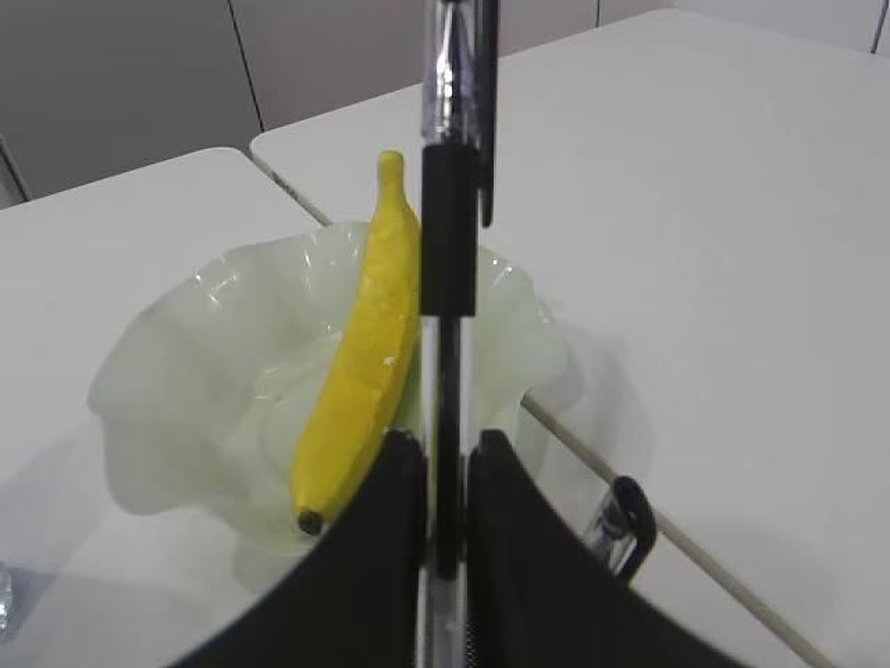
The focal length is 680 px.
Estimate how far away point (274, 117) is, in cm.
135.7
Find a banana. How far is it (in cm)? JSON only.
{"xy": [341, 439], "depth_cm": 30.9}
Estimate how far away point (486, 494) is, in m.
0.093
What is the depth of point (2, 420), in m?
0.390
